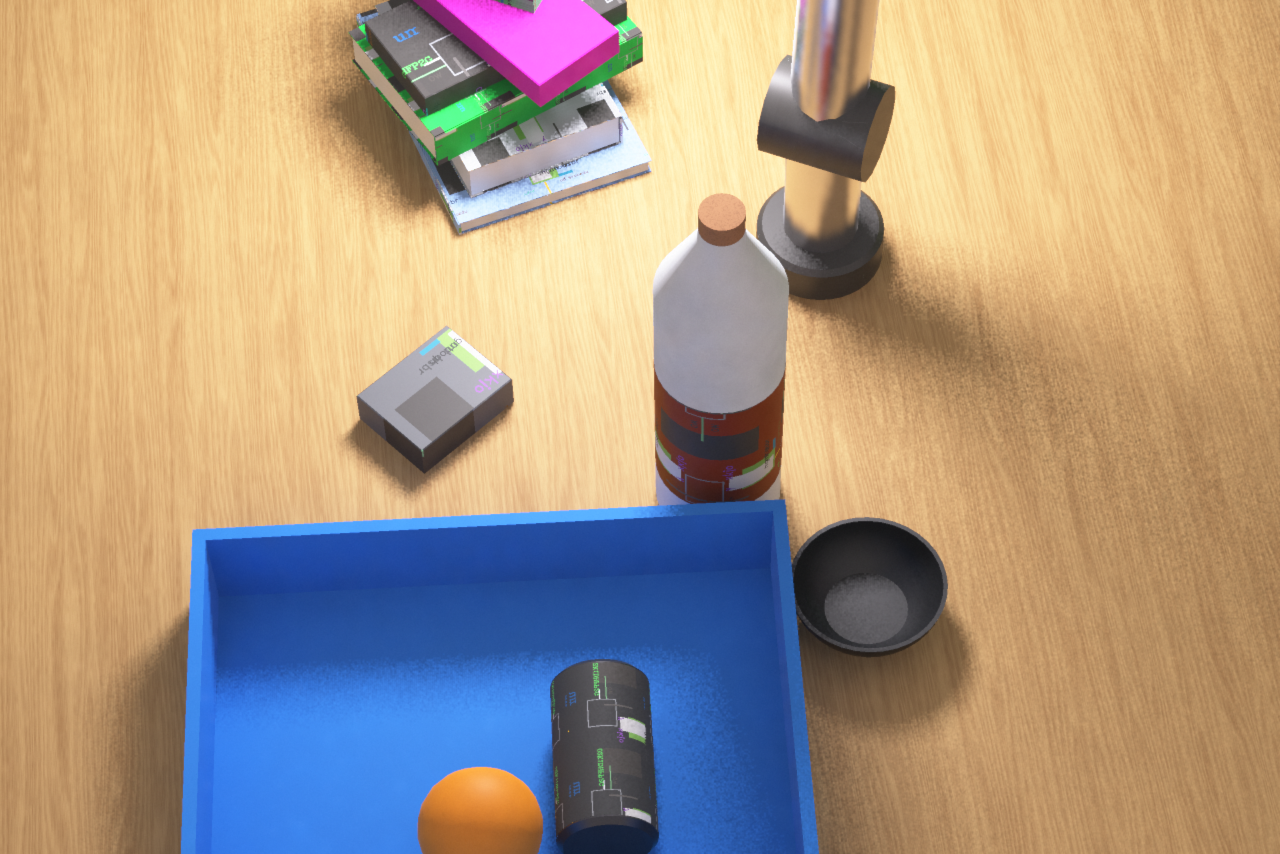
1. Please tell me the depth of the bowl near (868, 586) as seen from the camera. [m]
Around 2.14 m.
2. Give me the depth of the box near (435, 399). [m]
Around 2.20 m.
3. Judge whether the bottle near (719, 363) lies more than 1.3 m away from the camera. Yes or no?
Yes.
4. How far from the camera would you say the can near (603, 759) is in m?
Around 1.99 m.
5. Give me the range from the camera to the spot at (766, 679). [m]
Around 2.10 m.
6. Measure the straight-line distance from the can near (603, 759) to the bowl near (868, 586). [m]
Around 0.26 m.
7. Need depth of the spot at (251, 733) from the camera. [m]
Around 2.08 m.
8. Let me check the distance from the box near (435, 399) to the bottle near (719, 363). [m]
Around 0.29 m.
